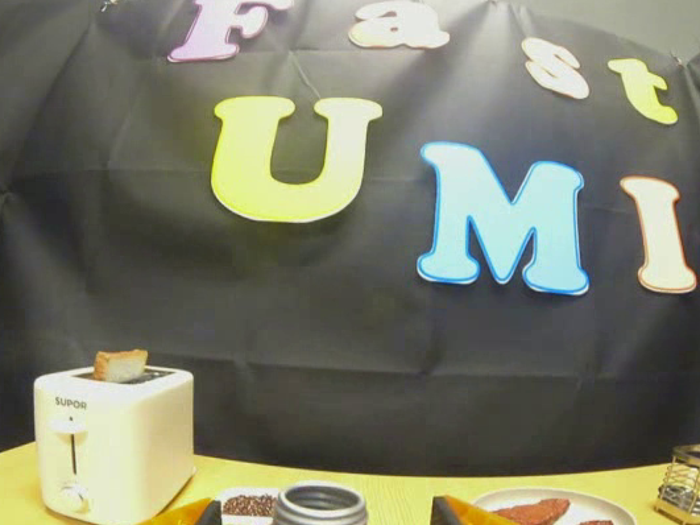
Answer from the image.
Q1. How far away does the toaster located at column 114, row 443 sit from the point where this was shot in millimetres? Just the number.
A1. 307

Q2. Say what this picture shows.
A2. A tabletop with a toaster, some dishes of food and a metal container stands in front of a dark backdrop decorated with colorful letters.

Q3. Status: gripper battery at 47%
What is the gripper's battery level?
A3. 47%

Q4. So how far is the toaster located at column 114, row 443 from the plate located at column 555, row 520 in millimetres? Just the number.
A4. 456

Q5. Judging from the image, how far is pixel column 41, row 239 from pixel column 218, row 450 in millimetres? Just the number.
A5. 578

Q6. Estimate the distance between the camera and the plate located at column 555, row 520. (in millimetres) Just the number.
A6. 343

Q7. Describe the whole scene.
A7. A light wooden table runs along the bottom of the view, holding a white toaster with bread in it, a grey round-mouthed container, and dishes with food on them. Behind it hangs a wrinkled black backdrop with large colorful letters. The tips of the gripper show at the bottom edge.

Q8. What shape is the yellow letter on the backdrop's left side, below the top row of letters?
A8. It is shaped like a capital U, with two upright arms joined by a curve at the bottom.

